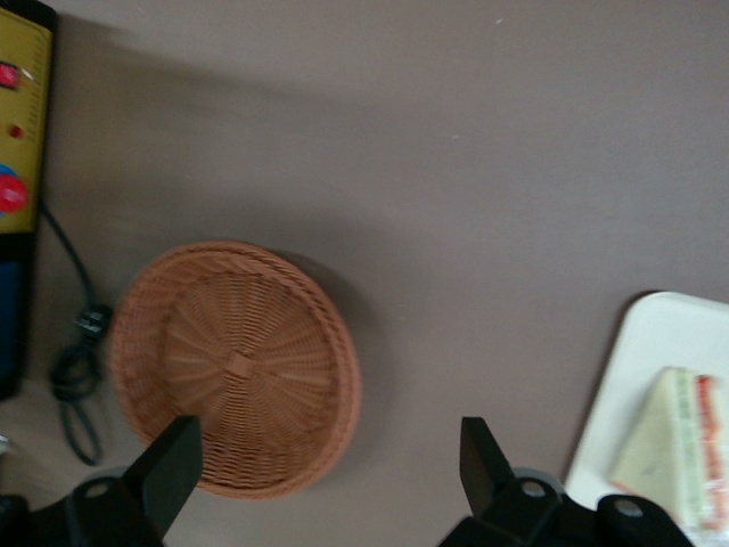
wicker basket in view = yep
